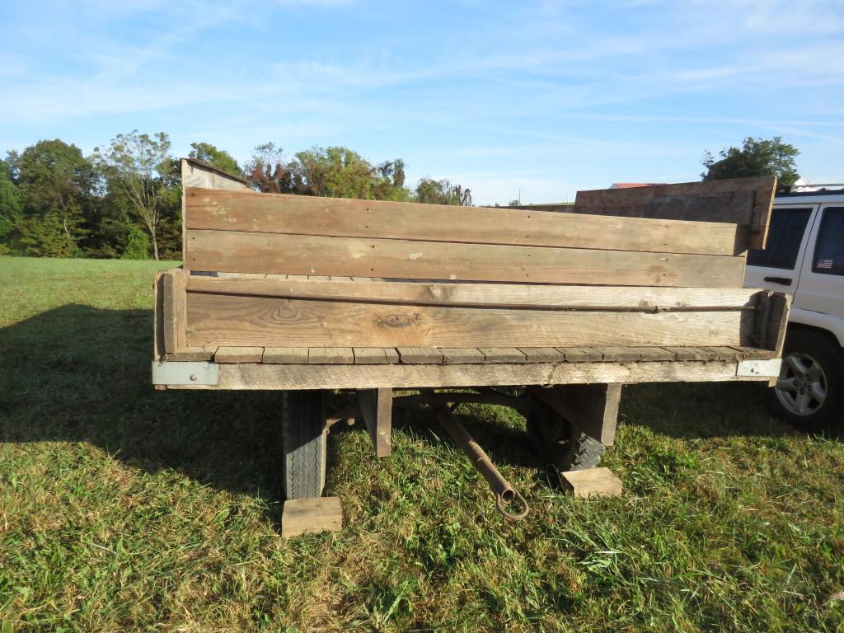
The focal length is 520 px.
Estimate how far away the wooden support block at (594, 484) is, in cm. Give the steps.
Edge pixels: (563, 483), (621, 481)
Real size ~ 34.4 cm
Size in pixels = sqrt((621 - 563)**2 + (483 - 481)**2) = 58 px
Distance from the camera = focal length * real size / size in pixels = 520 * 34.4 / 58 = 308.4 cm
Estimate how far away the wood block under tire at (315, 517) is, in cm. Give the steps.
Edge pixels: (281, 519), (342, 513)
Real size ~ 32.8 cm
Size in pixels = sqrt((342 - 281)**2 + (519 - 513)**2) = 61 px
Distance from the camera = focal length * real size / size in pixels = 520 * 32.8 / 61 = 279.6 cm
